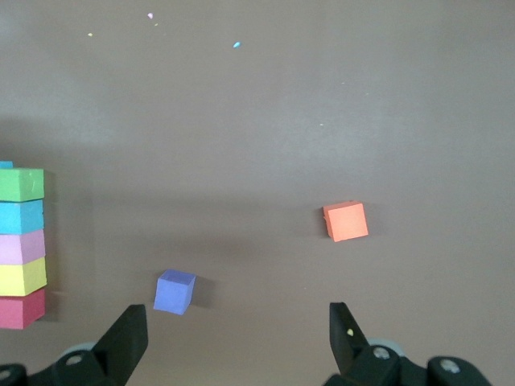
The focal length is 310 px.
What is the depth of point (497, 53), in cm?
56.3
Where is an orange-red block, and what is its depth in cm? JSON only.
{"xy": [346, 220], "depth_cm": 55.2}
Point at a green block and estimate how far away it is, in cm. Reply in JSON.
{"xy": [22, 185], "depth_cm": 58.6}
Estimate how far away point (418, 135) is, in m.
0.59
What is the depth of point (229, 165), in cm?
61.4
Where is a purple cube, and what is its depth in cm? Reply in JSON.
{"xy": [174, 293], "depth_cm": 58.7}
